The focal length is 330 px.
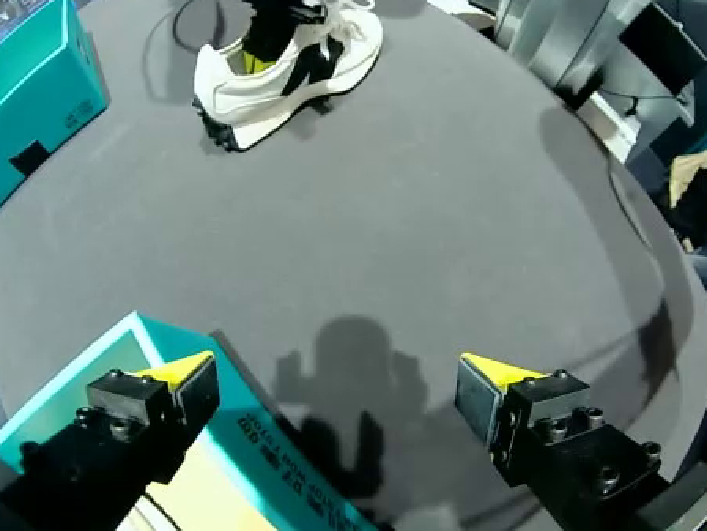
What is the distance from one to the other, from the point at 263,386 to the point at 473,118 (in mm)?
405

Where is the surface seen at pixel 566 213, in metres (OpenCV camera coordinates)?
(0.273, -0.062, 0.362)

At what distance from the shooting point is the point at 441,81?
41.2cm

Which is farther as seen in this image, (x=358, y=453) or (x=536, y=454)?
(x=358, y=453)

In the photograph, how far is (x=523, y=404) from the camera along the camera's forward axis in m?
0.071

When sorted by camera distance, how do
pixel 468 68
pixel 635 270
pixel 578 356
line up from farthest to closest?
pixel 468 68 > pixel 635 270 > pixel 578 356

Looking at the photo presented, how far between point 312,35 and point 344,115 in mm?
112

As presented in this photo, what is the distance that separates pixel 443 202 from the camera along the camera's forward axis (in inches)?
13.89

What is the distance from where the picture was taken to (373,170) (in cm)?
35.8

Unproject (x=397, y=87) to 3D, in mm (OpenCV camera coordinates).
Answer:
(60, -239, 401)

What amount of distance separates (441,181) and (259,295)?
0.761 feet

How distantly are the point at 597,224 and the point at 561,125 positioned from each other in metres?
0.169

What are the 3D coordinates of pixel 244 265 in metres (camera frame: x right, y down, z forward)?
(-0.107, 0.001, 0.317)

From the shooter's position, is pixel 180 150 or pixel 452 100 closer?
pixel 180 150

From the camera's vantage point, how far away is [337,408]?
28.3cm

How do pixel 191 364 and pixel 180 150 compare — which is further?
pixel 180 150

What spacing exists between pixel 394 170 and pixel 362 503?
34.8 centimetres

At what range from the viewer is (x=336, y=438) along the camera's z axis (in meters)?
0.274

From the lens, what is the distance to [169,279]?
12.02 inches

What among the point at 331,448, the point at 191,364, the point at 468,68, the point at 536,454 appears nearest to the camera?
the point at 536,454

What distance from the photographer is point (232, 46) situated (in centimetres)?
29.0

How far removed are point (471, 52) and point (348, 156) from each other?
1.026ft

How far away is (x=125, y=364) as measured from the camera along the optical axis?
176mm
